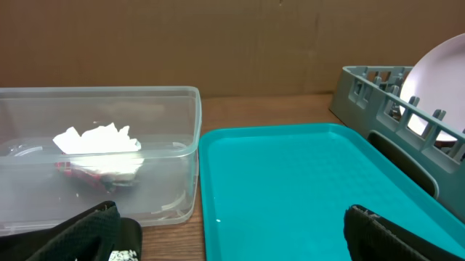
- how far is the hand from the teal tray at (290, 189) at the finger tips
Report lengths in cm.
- 25.9 cm
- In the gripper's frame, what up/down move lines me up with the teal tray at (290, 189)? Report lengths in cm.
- 15.0 cm down
